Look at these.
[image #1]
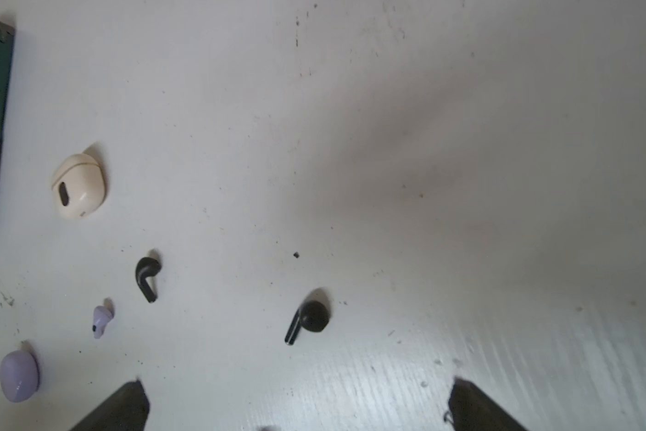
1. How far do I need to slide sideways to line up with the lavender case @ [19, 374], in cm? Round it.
left 28
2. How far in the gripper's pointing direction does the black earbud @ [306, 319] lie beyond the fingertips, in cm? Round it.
7
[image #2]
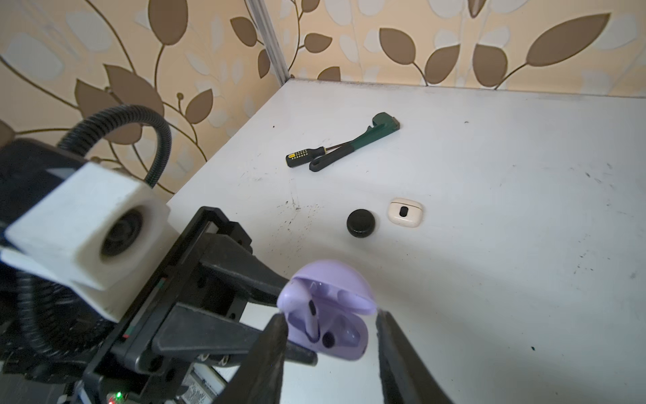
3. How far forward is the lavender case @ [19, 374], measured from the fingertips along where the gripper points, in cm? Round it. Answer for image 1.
16
